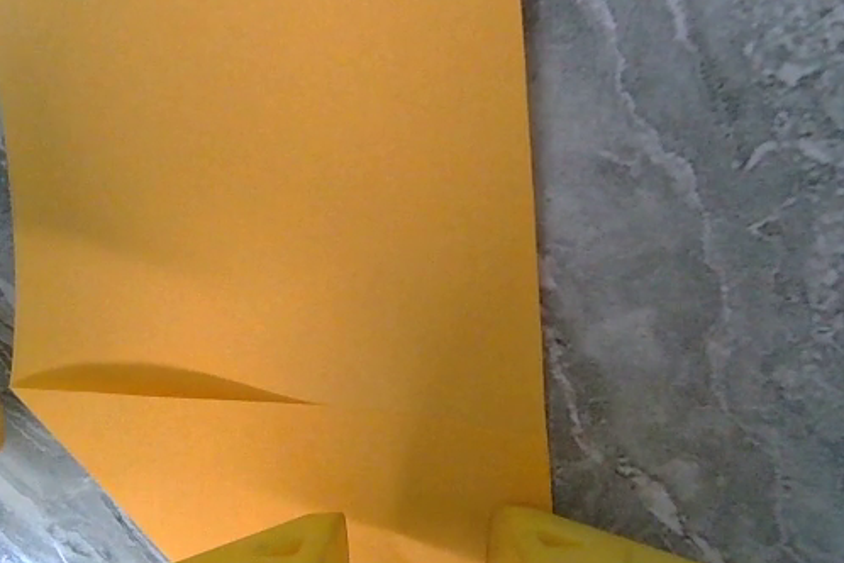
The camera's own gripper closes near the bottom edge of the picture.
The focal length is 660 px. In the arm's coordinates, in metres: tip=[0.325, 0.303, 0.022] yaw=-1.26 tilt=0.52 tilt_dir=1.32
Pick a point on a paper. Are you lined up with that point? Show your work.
Paper: pixel (261, 82)
Spot straight below the gripper: (434, 528)
Gap right in the image ≈ -0.024 m
Gap up in the image ≈ 0.065 m
Image right, in the arm's axes = (cos(yaw), sin(yaw)) = (cos(-1.26), sin(-1.26)) = (0.306, -0.952)
Image up, in the arm's axes = (-sin(yaw), cos(yaw)) = (0.952, 0.306)
Move = gap right × image right + gap up × image up = -0.024 × (0.306, -0.952) + 0.065 × (0.952, 0.306) = (0.055, 0.043) m
New position = tip + move = (0.325, 0.303) + (0.055, 0.043) = (0.380, 0.346) m
Distance to move = √(0.055² + 0.043²) = 0.070 m
Lined up (within 0.02 m)? 0.070 ≥ 0.02, so no
